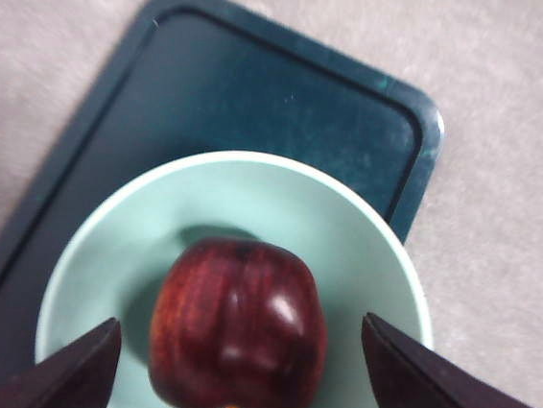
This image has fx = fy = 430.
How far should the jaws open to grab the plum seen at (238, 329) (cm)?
6.1 cm.
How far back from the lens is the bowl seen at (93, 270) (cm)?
15.9 cm.
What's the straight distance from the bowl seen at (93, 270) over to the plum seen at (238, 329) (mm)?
58 mm.
